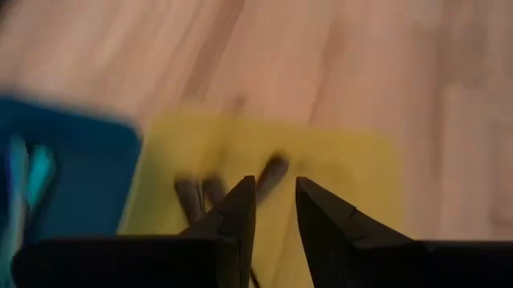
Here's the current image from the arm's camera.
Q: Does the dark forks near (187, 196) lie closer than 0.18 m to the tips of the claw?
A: yes
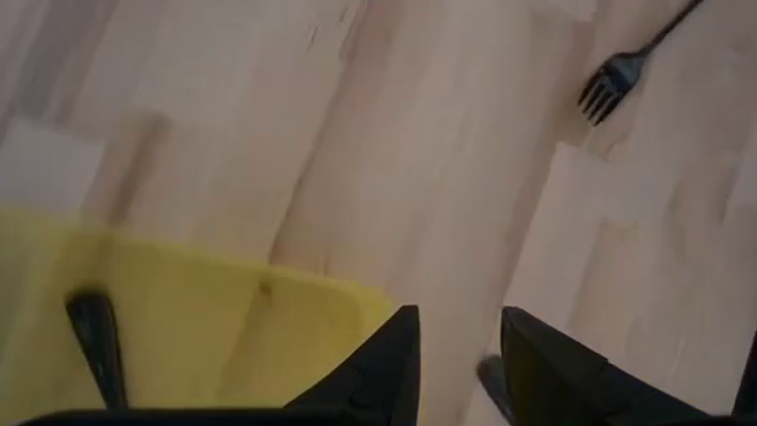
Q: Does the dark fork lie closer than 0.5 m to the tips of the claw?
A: yes
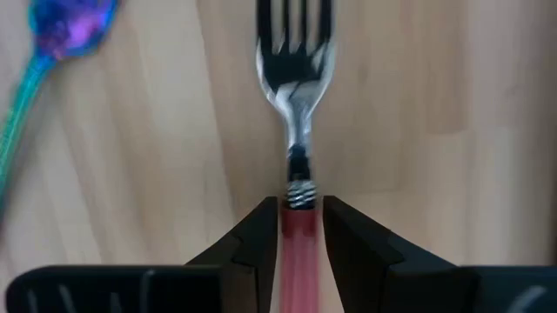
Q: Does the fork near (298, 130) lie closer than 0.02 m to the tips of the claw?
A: no
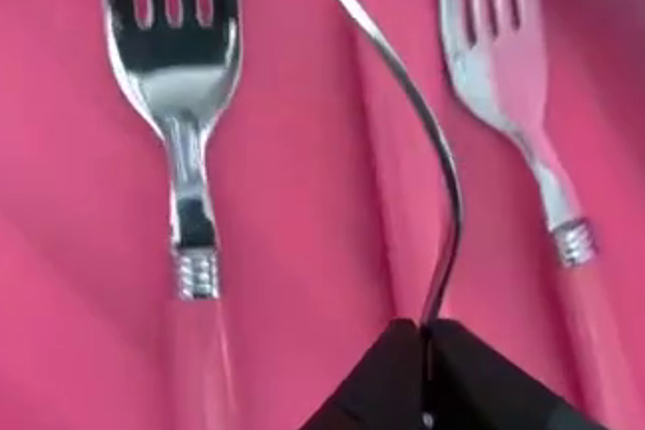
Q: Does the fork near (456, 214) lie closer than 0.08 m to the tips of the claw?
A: yes
